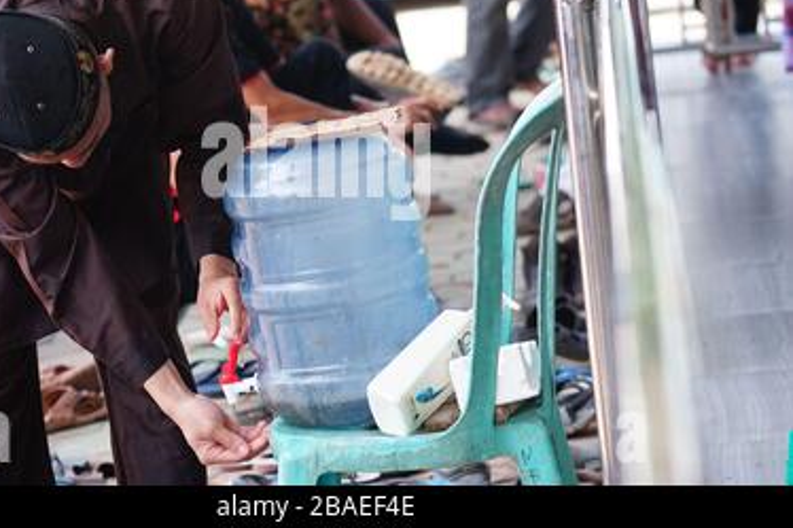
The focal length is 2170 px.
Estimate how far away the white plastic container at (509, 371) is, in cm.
381.2
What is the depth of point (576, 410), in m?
5.195
